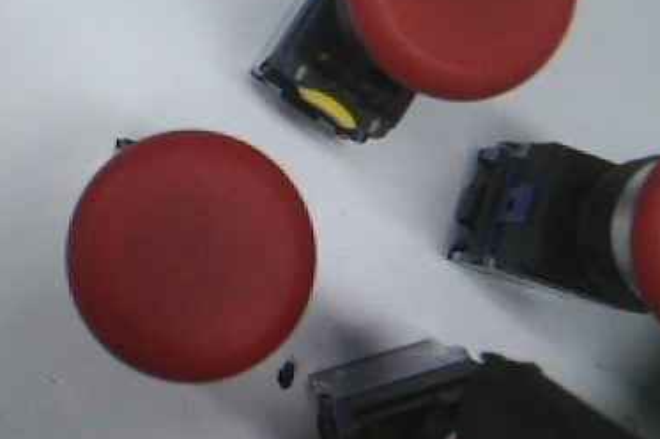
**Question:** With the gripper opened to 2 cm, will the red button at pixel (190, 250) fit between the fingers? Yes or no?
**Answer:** no

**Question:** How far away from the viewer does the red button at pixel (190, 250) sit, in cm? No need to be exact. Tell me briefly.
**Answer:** The depth of the red button at pixel (190, 250) is 13 cm.

